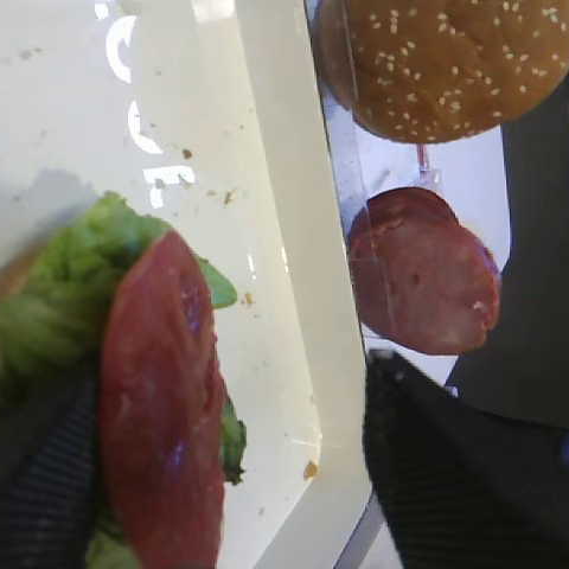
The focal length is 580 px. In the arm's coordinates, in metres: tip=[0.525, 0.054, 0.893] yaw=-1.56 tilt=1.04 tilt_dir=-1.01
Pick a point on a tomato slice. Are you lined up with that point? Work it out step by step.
Tomato slice: at (161, 427)
Where the gripper would land if it went straight down: (195, 386)
Offset right in the picture: about -0.013 m
Offset up in the picture: about -0.007 m
Picture right, in the arm's axes = (cos(yaw), sin(yaw)) = (cos(-1.56), sin(-1.56)) = (0.011, -1.000)
Picture up, in the arm's axes = (-sin(yaw), cos(yaw)) = (1.000, 0.011)
Move = offset right * picture right + offset up * picture up = -0.013 * (0.011, -1.000) + (-0.007) * (1.000, 0.011) = (-0.007, 0.013) m
New position = tip + move = (0.525, 0.054) + (-0.007, 0.013) = (0.518, 0.067) m
Distance to move = sqrt((-0.007)^2 + 0.013^2) = 0.015 m
Lined up (within 0.02 m)? 0.015 < 0.02, so yes
